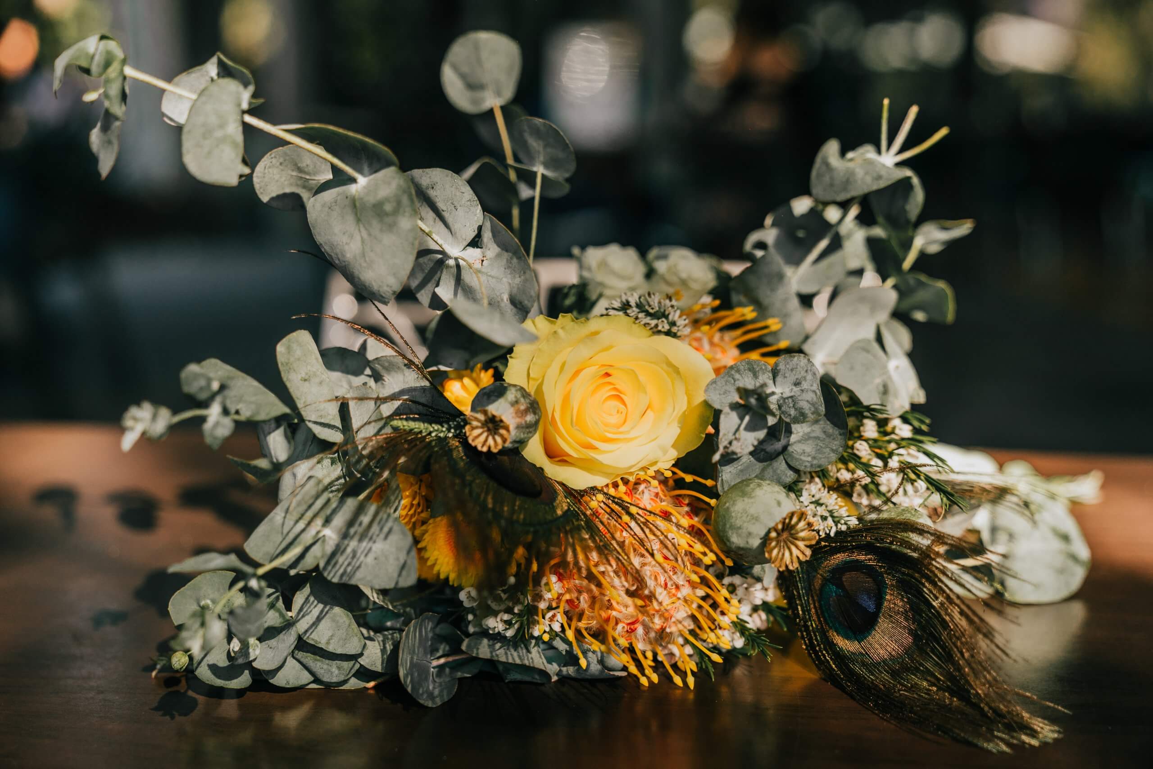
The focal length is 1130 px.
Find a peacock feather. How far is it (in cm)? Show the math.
Position in the image: (906, 634)
Edges: (814, 547), (1033, 745)
Size in the image = √((1033 - 814)² + (745 - 547)²) = 295 px
Real size ≈ 12.4 cm
Depth = focal length × real size / size in the image = 1130 × 12.4 / 295 = 47.5 cm
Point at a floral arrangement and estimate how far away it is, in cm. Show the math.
Position in the image: (596, 435)
Edges: (104, 168), (1081, 564)
Size in the image = √((1081 - 104)² + (564 - 168)²) = 1054 px
Real size ≈ 44.4 cm
Depth = focal length × real size / size in the image = 1130 × 44.4 / 1054 = 47.6 cm
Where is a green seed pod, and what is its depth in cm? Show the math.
Position in the image: (750, 518)
Edges: (729, 552), (771, 482)
Size in the image = √((771 - 729)² + (552 - 482)²) = 82 px
Real size ≈ 3.3 cm
Depth = focal length × real size / size in the image = 1130 × 3.3 / 82 = 45.5 cm
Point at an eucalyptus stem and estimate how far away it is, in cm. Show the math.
Position in the image: (251, 122)
Edges: (124, 67), (362, 178)
Size in the image = √((362 - 124)² + (178 - 67)²) = 263 px
Real size ≈ 10.0 cm
Depth = focal length × real size / size in the image = 1130 × 10.0 / 263 = 43.0 cm
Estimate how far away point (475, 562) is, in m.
0.442
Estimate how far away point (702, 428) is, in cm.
47.6
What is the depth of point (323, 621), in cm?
47.9
